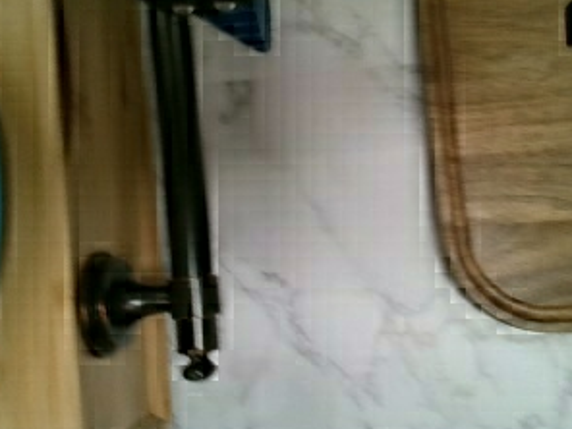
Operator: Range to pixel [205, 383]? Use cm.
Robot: 37.4 centimetres
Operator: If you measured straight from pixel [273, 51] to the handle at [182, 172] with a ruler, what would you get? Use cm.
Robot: 13.2 centimetres
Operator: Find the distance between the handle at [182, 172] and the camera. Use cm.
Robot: 29.4 centimetres
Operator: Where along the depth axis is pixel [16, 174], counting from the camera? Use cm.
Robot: 25.9 centimetres
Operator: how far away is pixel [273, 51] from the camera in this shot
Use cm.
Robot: 38.5 centimetres
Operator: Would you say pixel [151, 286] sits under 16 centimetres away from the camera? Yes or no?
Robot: no
